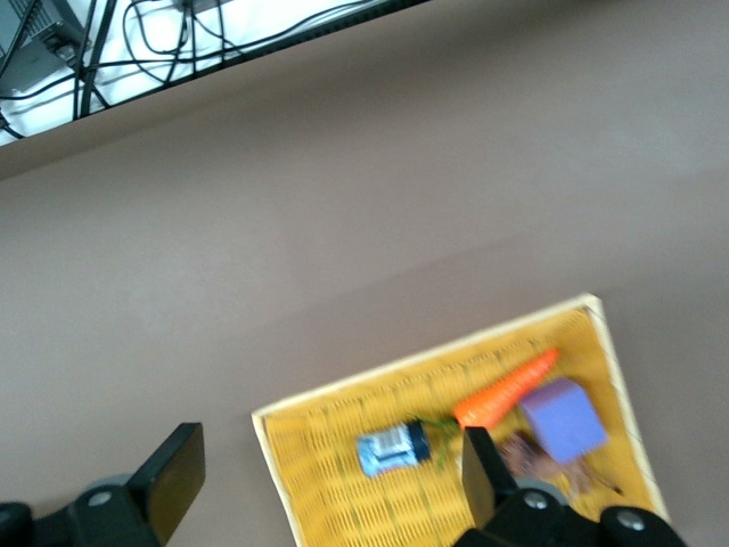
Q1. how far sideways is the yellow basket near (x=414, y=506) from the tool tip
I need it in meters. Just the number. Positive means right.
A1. +0.07

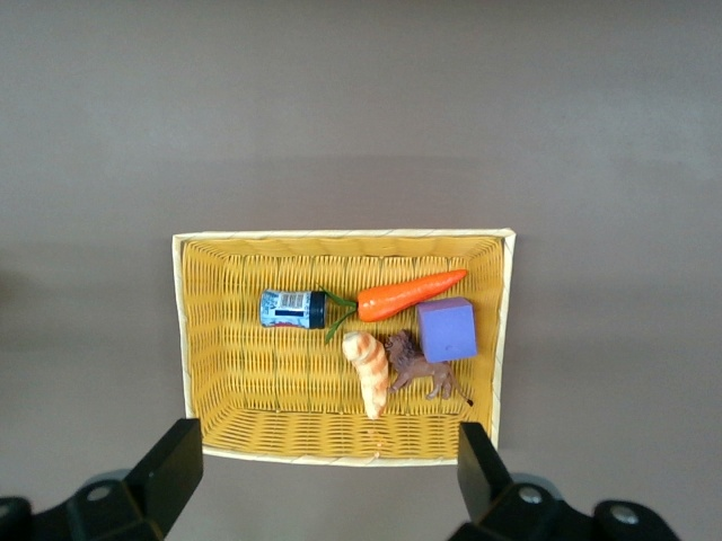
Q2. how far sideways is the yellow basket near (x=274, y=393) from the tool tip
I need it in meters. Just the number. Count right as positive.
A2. -0.10

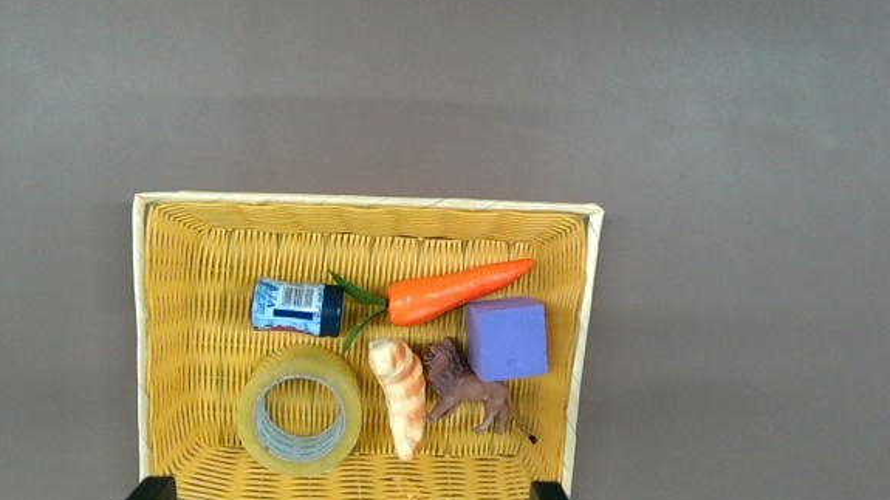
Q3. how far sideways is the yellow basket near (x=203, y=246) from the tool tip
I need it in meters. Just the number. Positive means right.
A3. -0.16

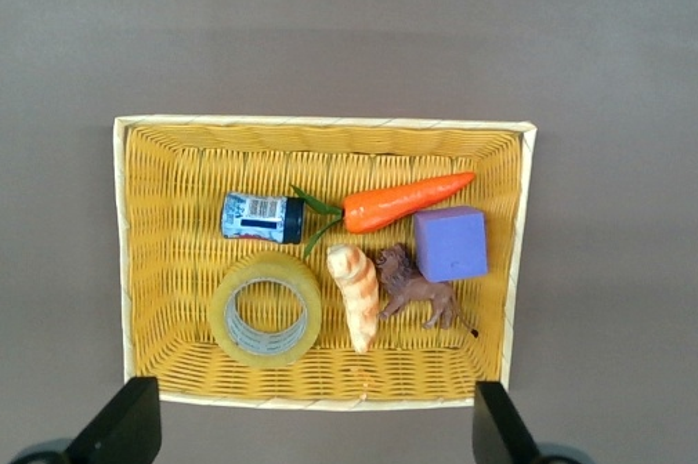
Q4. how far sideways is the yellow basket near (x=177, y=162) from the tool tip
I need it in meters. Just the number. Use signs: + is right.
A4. -0.17

